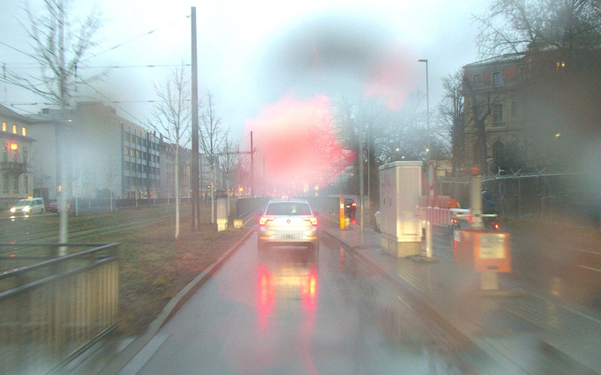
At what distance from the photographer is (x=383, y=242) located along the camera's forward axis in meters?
14.5

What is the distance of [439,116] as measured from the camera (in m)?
11.0

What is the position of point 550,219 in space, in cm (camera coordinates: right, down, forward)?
(190, 23, 417)

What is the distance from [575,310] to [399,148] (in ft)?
29.2

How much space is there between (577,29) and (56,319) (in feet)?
14.9

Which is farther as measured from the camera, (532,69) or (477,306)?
(477,306)

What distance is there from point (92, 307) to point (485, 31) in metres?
4.15

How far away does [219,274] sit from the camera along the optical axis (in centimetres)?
1097

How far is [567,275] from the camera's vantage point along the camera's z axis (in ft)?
12.4

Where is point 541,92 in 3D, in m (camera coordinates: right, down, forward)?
(1.84, -0.70, 4.21)

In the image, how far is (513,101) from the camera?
419 centimetres

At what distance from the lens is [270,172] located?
14246 millimetres

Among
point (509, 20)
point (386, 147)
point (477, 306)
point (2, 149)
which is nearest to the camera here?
point (509, 20)

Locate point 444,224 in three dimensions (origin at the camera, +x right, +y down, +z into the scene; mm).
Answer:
(2635, 641, 10112)

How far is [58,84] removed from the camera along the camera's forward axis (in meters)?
9.45

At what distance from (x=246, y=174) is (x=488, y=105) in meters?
55.0

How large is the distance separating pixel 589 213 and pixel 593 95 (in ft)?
2.81

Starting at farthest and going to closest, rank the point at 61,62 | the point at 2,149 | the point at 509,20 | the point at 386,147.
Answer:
1. the point at 2,149
2. the point at 386,147
3. the point at 61,62
4. the point at 509,20

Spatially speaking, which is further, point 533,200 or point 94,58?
point 94,58

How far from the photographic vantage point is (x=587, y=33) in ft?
13.4

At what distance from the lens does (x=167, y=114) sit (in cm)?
1896

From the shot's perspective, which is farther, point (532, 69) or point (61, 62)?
point (61, 62)

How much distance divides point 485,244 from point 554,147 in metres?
3.79
